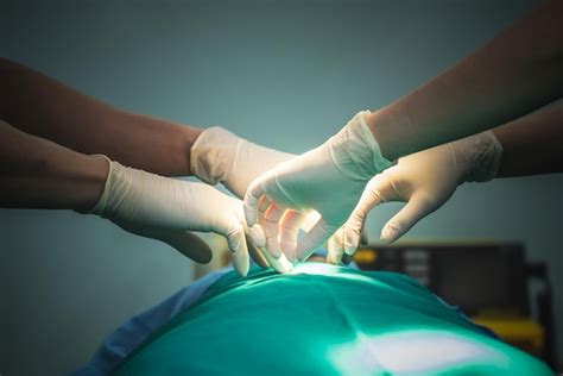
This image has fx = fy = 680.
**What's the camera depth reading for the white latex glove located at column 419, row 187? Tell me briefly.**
73.1 centimeters, roughly.

